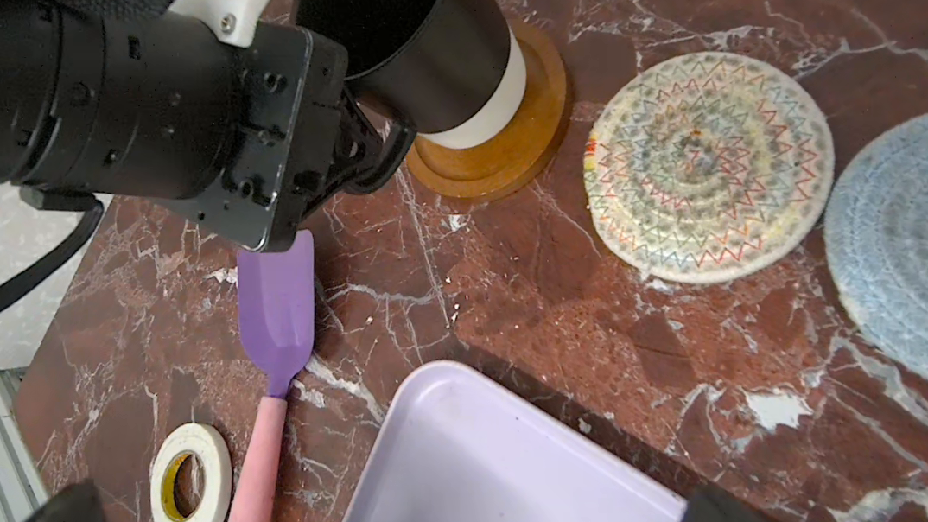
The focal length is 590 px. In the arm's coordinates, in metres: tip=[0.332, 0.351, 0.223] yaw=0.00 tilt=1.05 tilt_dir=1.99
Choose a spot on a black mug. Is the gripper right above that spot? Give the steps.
Black mug: at (429, 32)
Going straight down, the gripper lands at: (654, 485)
Offset right in the picture ≈ -0.031 m
Offset up in the picture ≈ 0.157 m
Picture right, in the arm's axes = (cos(yaw), sin(yaw)) = (cos(0.00), sin(0.00)) = (1.000, 0.000)
Picture up, in the arm's axes = (-sin(yaw), cos(yaw)) = (0.000, 1.000)
Move = offset right · picture right + offset up · picture up = -0.031 · (1.000, 0.000) + 0.157 · (0.000, 1.000) = (-0.031, 0.157) m
Goal = tip + move = (0.332, 0.351) + (-0.031, 0.157) = (0.301, 0.508) m
Distance to move = √((-0.031)² + 0.157²) = 0.160 m
Lined up (within 0.02 m)? 0.160 ≥ 0.02, so no
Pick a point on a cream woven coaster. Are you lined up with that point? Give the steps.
Cream woven coaster: at (705, 168)
Going straight down, the gripper lands at: (654, 485)
Offset right in the picture ≈ 0.047 m
Offset up in the picture ≈ 0.125 m
Picture right, in the arm's axes = (cos(yaw), sin(yaw)) = (cos(0.00), sin(0.00)) = (1.000, 0.000)
Picture up, in the arm's axes = (-sin(yaw), cos(yaw)) = (0.000, 1.000)
Move = offset right · picture right + offset up · picture up = 0.047 · (1.000, 0.000) + 0.125 · (0.000, 1.000) = (0.047, 0.125) m
Goal = tip + move = (0.332, 0.351) + (0.047, 0.125) = (0.379, 0.476) m
Distance to move = √(0.047² + 0.125²) = 0.134 m
Lined up (within 0.02 m)? 0.134 ≥ 0.02, so no
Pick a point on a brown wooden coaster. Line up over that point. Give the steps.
Brown wooden coaster: at (526, 131)
Going straight down, the gripper lands at: (654, 485)
Offset right in the picture ≈ -0.034 m
Offset up in the picture ≈ 0.165 m
Picture right, in the arm's axes = (cos(yaw), sin(yaw)) = (cos(0.00), sin(0.00)) = (1.000, 0.000)
Picture up, in the arm's axes = (-sin(yaw), cos(yaw)) = (0.000, 1.000)
Move = offset right · picture right + offset up · picture up = -0.034 · (1.000, 0.000) + 0.165 · (0.000, 1.000) = (-0.034, 0.165) m
Goal = tip + move = (0.332, 0.351) + (-0.034, 0.165) = (0.298, 0.516) m
Distance to move = √((-0.034)² + 0.165²) = 0.168 m
Lined up to begin with (within 0.02 m)? 0.168 ≥ 0.02, so no
